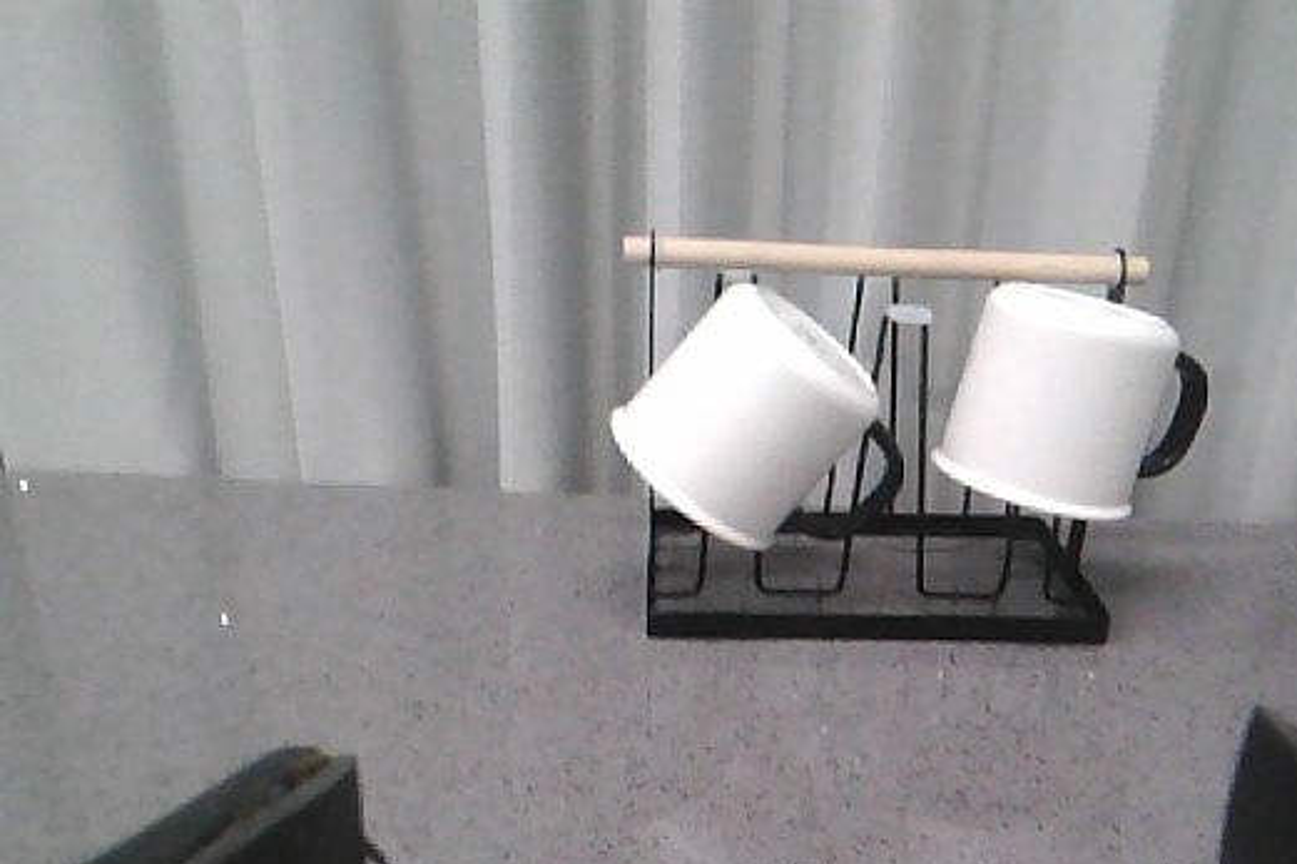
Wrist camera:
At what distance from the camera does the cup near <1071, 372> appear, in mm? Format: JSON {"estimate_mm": 509}
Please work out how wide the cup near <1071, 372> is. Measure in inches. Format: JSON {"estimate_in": 4}
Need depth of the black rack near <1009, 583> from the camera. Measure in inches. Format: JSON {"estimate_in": 26}
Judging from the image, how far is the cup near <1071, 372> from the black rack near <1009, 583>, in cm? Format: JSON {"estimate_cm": 17}
